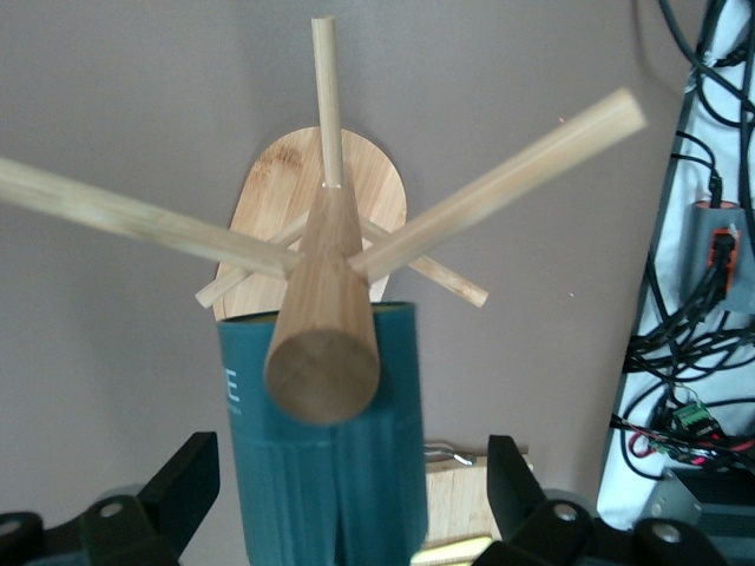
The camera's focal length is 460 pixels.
| jaw tip to the wooden mug tree at x=323, y=360 distance | 3 inches |
